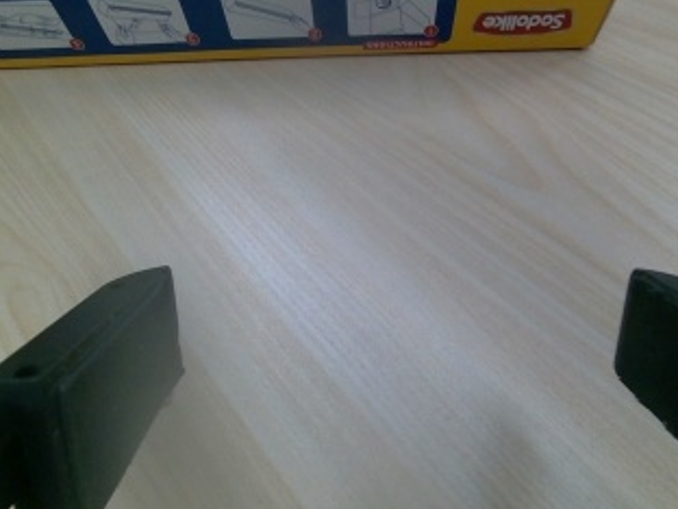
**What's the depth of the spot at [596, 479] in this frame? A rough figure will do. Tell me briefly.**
Looks like 123 mm.

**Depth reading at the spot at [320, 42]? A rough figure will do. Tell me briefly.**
The spot at [320, 42] sits about 210 mm away.

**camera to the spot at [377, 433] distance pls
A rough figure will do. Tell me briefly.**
I'd say 133 mm.

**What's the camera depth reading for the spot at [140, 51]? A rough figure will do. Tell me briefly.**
Looks like 215 mm.

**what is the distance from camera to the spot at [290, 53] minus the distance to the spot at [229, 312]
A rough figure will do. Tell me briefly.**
My estimate is 61 mm.

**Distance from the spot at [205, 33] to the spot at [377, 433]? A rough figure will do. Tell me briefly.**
Estimated: 179 mm.

